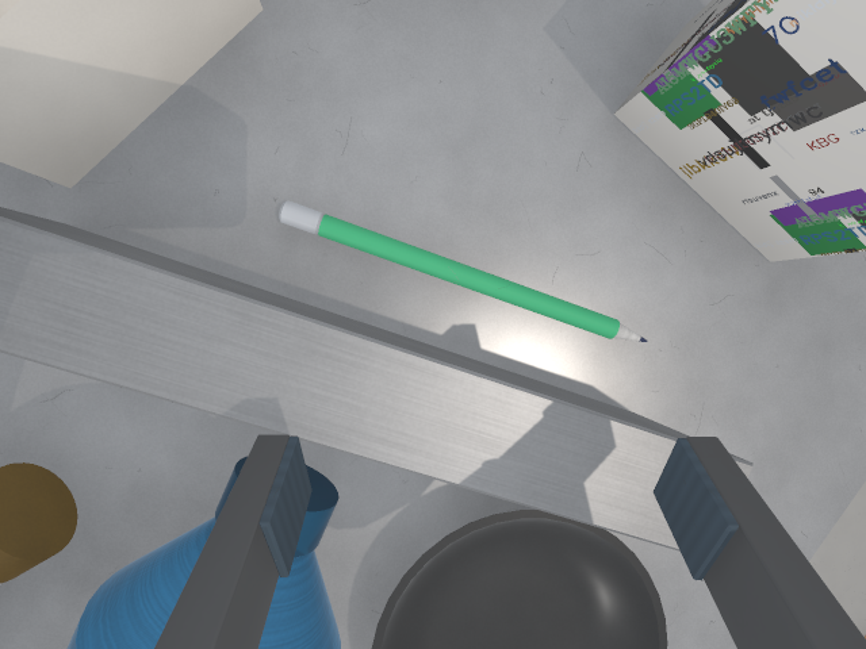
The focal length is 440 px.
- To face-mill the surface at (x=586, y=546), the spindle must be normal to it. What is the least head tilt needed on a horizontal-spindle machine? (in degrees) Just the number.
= 46
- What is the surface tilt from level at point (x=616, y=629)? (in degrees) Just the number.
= 41
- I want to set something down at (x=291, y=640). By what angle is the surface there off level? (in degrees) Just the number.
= 56
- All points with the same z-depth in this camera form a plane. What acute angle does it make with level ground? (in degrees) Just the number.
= 7
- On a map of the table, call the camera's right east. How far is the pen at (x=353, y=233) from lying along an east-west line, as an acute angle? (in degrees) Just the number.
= 19
